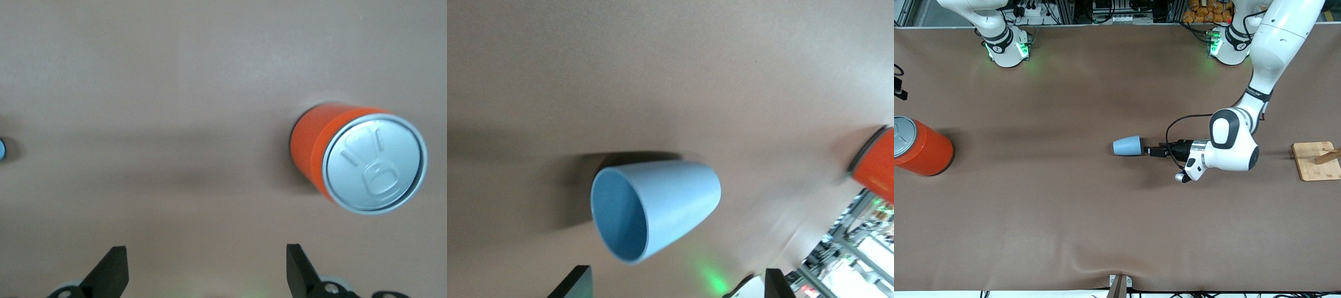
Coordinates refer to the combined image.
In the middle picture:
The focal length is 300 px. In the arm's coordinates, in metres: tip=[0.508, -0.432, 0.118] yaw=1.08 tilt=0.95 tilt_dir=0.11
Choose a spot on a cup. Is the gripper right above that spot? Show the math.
Cup: pixel (654, 208)
Going straight down, the gripper lands at: (582, 160)
Error right in the image ≈ 0.020 m
Error up in the image ≈ -0.008 m
Image right, in the arm's axes = (cos(yaw), sin(yaw)) = (cos(1.08), sin(1.08)) = (0.471, 0.882)
Image up, in the arm's axes = (-sin(yaw), cos(yaw)) = (-0.882, 0.471)
Move = error right × image right + error up × image up = 0.020 × (0.471, 0.882) + (-0.008) × (-0.882, 0.471) = (0.016, 0.014) m
Target = tip + move = (0.508, -0.432) + (0.016, 0.014) = (0.524, -0.418) m
Distance to move = √(0.016² + 0.014²) = 0.021 m
Lined up (within 0.02 m)? 0.021 ≥ 0.02, so no
